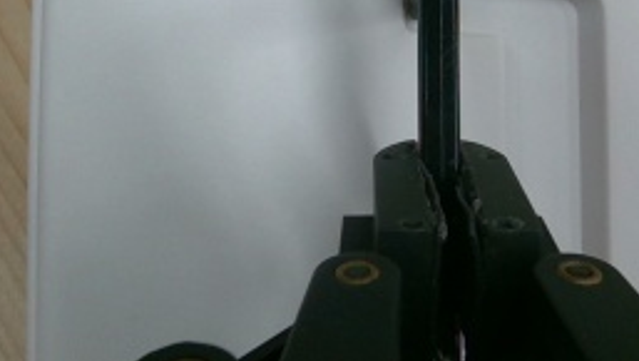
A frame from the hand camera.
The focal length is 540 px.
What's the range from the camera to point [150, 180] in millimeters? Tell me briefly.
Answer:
That's 150 millimetres.
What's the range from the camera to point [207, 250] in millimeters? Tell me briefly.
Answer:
That's 152 millimetres.
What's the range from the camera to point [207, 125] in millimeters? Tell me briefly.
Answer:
That's 151 millimetres.
